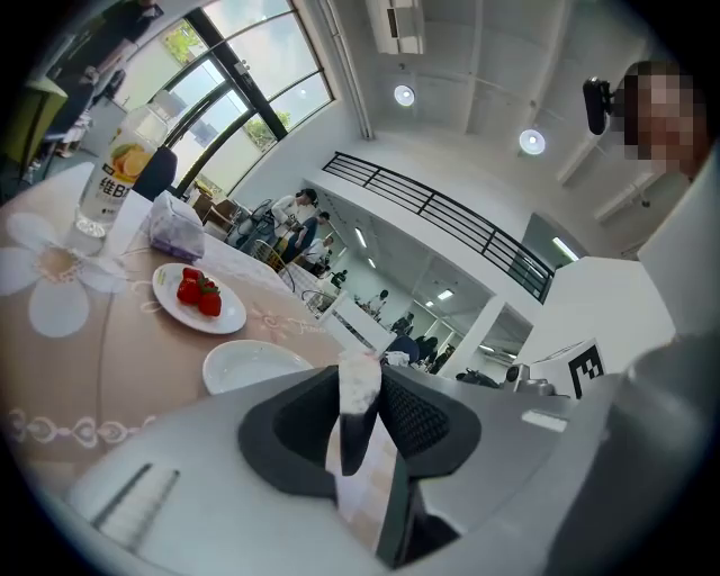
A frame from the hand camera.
From the viewpoint of this photo, the spot at x=426, y=165 is 3.53 m away.
From where the picture was taken, the spot at x=475, y=285 is about 3.16 m away.
Relative to the camera, the spot at x=326, y=361 sits at a depth of 0.34 m.
The camera is separated from the spot at x=475, y=255 by 2.84 m.
Going straight from the spot at x=462, y=354 to the spot at x=493, y=281 covers 1.44 m.
